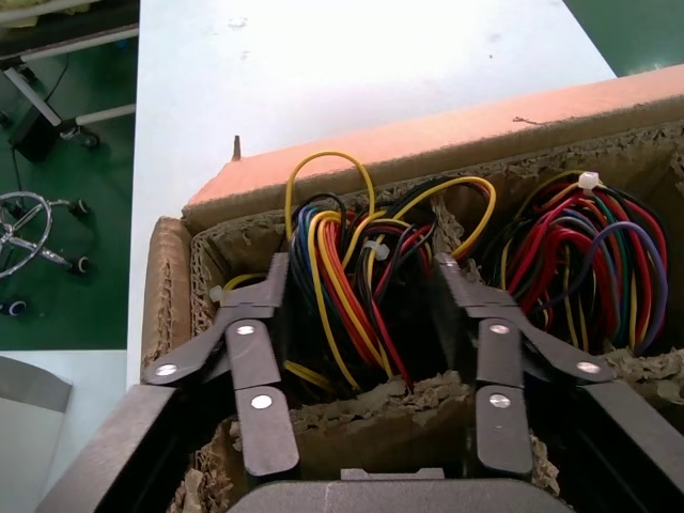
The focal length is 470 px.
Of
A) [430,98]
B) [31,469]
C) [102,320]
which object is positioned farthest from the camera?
[102,320]

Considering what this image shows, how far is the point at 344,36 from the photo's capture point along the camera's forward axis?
62.5 centimetres

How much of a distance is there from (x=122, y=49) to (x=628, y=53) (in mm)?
1896

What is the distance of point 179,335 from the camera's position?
0.15m

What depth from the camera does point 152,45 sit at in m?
0.67

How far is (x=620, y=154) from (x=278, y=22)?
589 mm

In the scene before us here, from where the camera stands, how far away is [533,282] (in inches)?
6.83

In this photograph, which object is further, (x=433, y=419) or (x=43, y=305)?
(x=43, y=305)

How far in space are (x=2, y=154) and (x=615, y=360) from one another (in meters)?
2.16

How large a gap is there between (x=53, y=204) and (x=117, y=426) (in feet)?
5.57

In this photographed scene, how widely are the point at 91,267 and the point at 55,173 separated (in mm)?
468

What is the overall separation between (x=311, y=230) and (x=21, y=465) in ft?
3.08

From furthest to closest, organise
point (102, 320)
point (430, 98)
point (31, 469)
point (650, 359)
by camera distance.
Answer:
point (102, 320) > point (31, 469) > point (430, 98) > point (650, 359)

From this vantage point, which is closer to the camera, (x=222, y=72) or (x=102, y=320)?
(x=222, y=72)

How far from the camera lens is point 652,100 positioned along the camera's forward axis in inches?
6.94

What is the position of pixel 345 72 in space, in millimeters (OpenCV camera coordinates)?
(4, -234, 594)

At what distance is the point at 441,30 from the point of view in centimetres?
60.8

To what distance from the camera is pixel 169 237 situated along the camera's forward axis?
169 mm

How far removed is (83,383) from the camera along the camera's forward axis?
3.124 feet

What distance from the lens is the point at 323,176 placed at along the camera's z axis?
7.21 inches

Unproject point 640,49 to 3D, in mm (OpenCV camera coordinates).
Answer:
(1034, -716, 1630)

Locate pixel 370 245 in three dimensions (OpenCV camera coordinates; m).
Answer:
(0.010, -0.004, 0.172)
